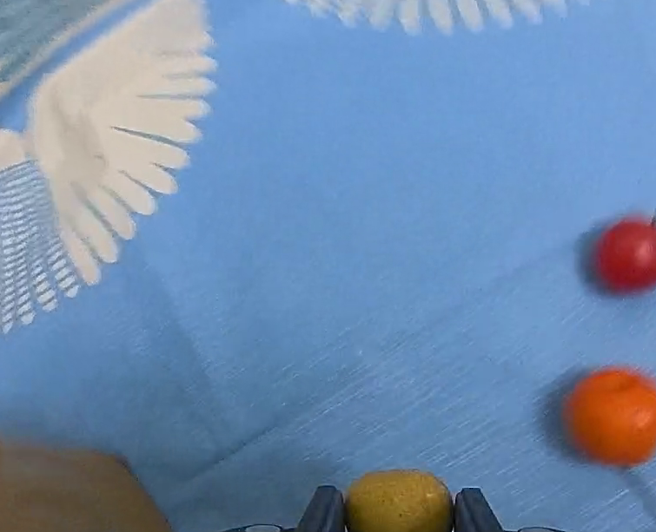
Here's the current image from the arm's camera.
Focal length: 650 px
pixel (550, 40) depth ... 29 cm
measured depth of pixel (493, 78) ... 29 cm
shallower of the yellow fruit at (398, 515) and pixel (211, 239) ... the yellow fruit at (398, 515)
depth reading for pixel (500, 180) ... 27 cm
